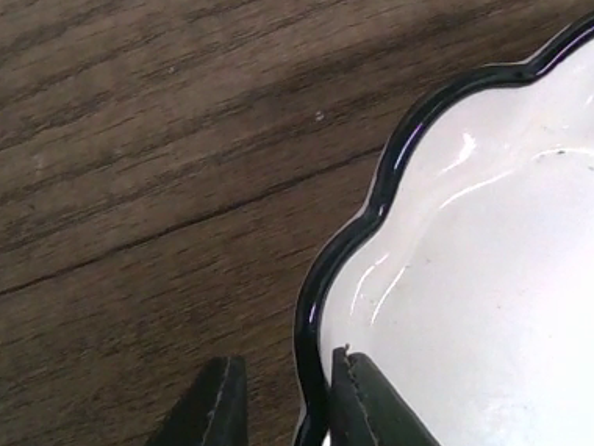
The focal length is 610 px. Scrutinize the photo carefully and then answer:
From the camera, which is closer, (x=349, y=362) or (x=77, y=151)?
(x=349, y=362)

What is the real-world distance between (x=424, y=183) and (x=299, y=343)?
45 millimetres

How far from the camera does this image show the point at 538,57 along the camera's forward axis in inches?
5.73

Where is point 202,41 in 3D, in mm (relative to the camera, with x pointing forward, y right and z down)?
(143, -23, -43)

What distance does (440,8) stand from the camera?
146mm

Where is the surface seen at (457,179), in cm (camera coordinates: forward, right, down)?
(13.9, 3.6, -1.0)

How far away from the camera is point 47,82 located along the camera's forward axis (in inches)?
5.52

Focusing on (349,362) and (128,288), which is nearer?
(349,362)

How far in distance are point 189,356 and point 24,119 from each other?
0.066 metres

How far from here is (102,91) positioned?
0.461ft

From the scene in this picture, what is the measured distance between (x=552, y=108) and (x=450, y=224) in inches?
1.45

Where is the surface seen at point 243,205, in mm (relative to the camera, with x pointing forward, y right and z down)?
(140, -12, -4)

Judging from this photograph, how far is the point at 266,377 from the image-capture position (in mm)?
137

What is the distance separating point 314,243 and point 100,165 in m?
0.052

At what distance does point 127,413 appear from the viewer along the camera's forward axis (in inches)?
5.32

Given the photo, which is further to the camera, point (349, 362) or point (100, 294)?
point (100, 294)

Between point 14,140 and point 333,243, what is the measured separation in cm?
7.7

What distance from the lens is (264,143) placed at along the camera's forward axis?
14.1cm

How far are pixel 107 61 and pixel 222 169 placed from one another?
38 mm

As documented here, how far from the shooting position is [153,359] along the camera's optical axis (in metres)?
0.136

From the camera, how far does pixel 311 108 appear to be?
143mm
